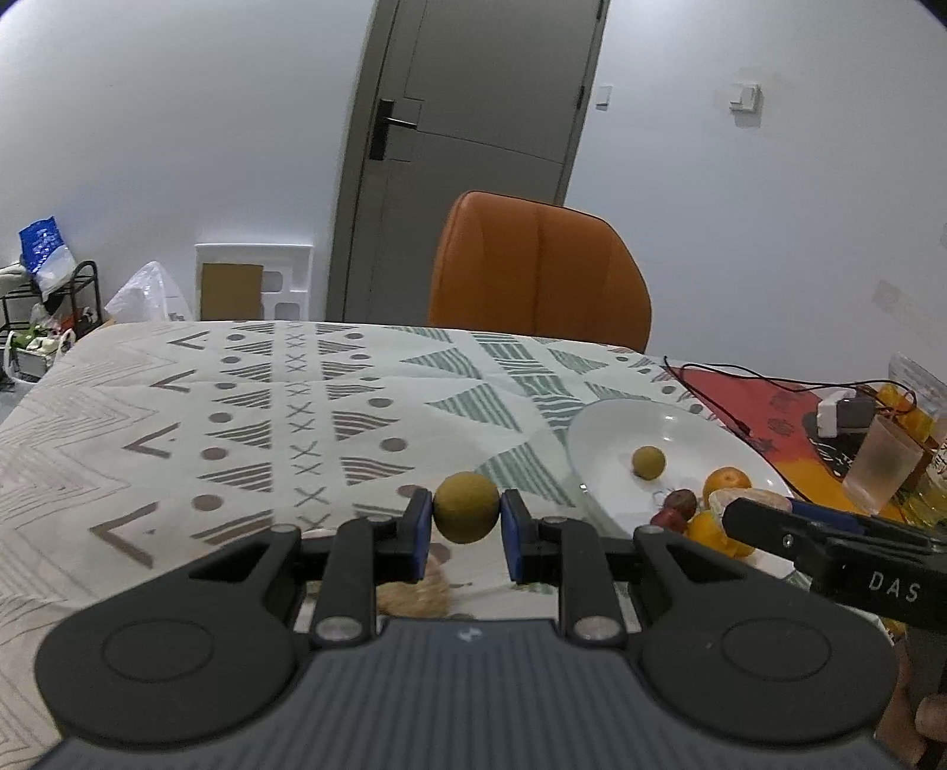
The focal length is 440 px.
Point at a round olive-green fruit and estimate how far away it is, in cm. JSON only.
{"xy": [466, 514], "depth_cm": 13.7}
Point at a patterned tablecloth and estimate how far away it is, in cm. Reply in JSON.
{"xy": [249, 427], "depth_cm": 28.4}
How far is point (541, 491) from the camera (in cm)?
29.1
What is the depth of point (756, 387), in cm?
61.6
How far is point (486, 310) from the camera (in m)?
0.72
